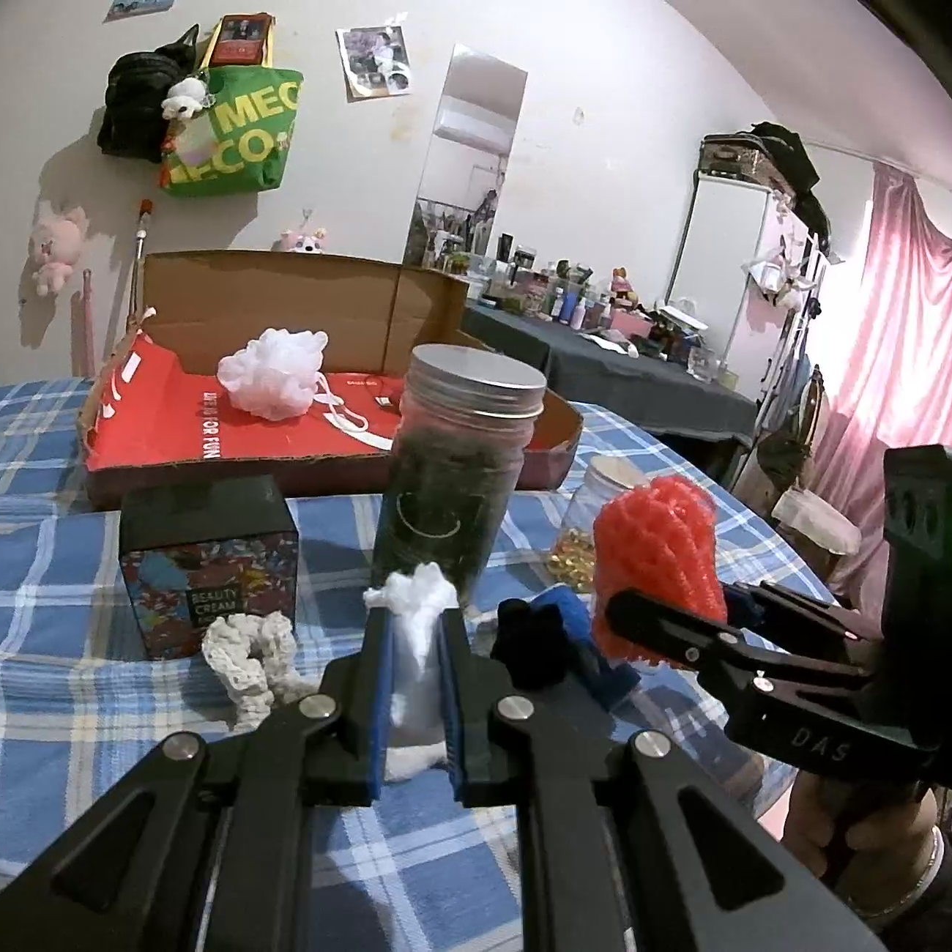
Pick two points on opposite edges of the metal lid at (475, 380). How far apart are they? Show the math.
Physical size ≈ 5.2 cm
Endpoints: (409, 365), (542, 397)
Size in the image = √((542 − 409)² + (397 − 365)²) = 137 px
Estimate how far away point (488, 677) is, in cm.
8.8
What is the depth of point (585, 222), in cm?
140.0
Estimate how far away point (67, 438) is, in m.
0.288
